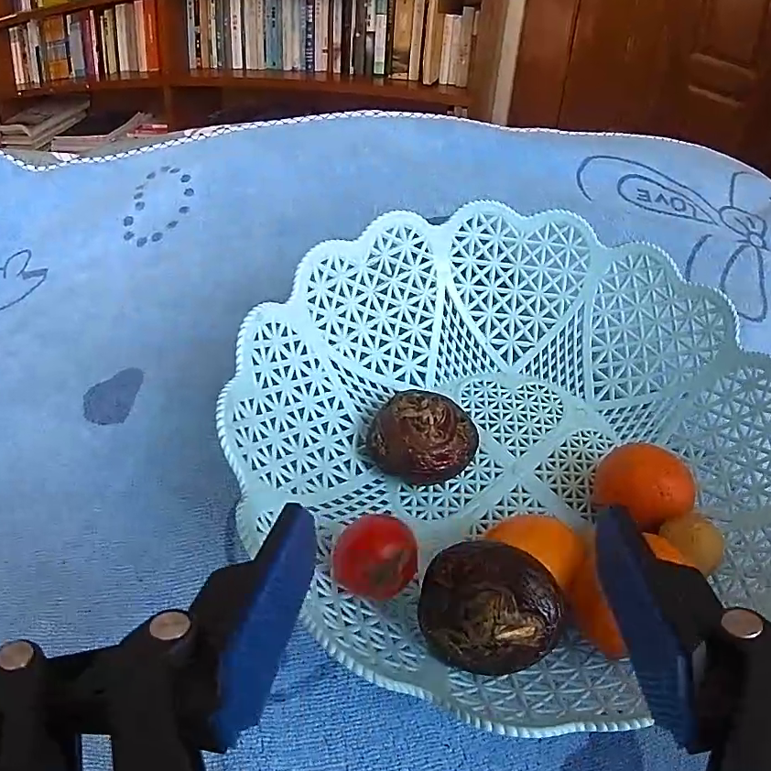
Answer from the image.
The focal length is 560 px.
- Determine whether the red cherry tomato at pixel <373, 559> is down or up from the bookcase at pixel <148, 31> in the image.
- Down.
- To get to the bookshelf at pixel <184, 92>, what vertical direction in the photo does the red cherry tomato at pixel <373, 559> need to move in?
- Up.
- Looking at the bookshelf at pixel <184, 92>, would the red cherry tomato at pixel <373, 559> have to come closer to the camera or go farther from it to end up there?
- Farther.
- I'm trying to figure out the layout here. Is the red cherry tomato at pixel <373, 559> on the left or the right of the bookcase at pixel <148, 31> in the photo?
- Right.
